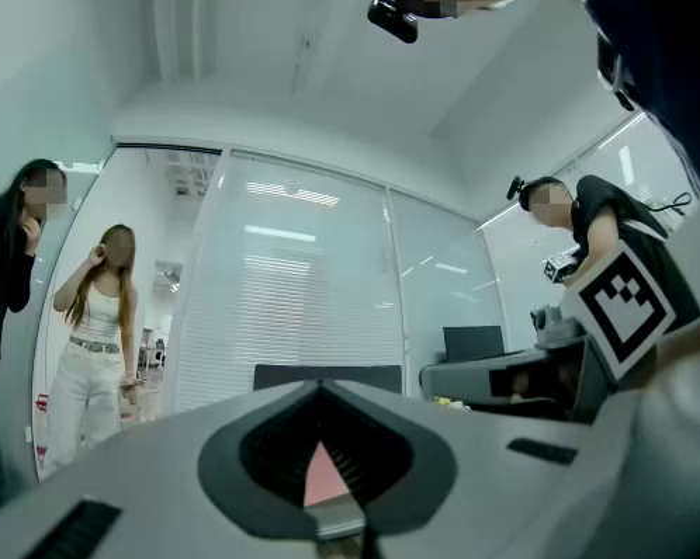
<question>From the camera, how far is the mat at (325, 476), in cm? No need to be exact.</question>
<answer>48 centimeters</answer>
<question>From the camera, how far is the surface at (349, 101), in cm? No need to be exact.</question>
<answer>203 centimeters</answer>
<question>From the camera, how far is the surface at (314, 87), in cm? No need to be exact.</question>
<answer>179 centimeters</answer>
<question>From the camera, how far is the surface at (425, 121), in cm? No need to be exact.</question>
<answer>237 centimeters</answer>
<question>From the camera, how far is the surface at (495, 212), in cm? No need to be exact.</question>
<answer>212 centimeters</answer>
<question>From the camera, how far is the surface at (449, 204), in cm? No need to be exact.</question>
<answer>208 centimeters</answer>
